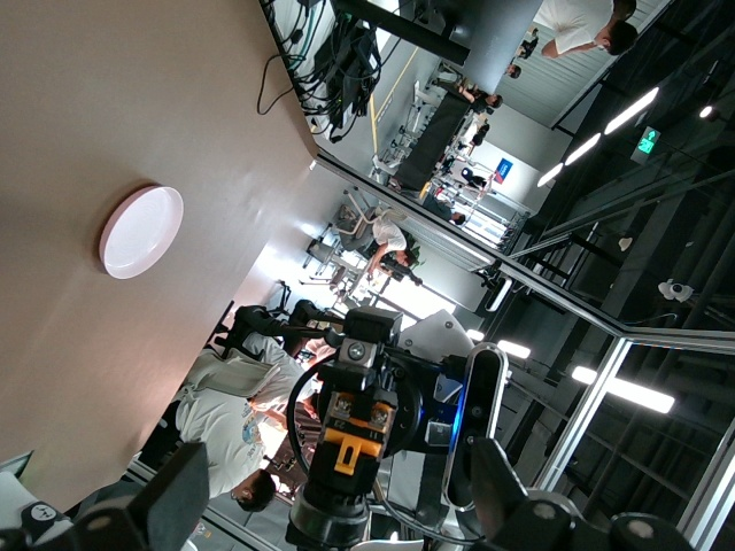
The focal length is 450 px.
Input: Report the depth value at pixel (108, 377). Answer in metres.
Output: Roughly 0.988 m
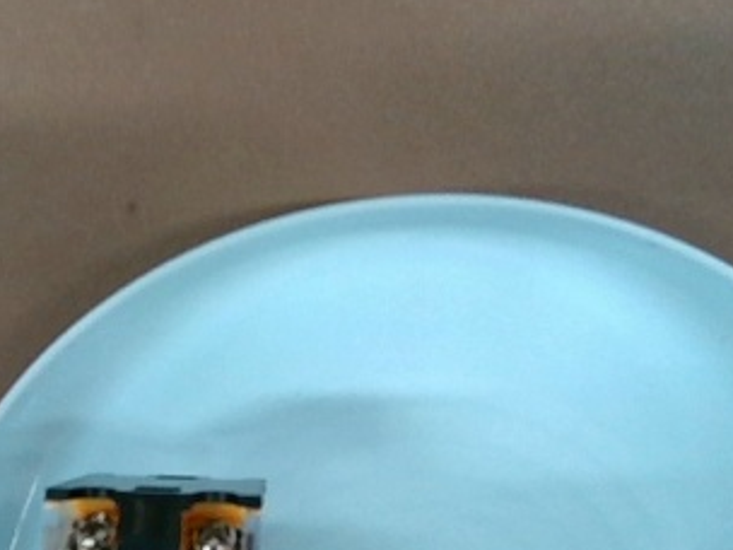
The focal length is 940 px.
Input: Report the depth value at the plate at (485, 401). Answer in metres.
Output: Roughly 0.176 m
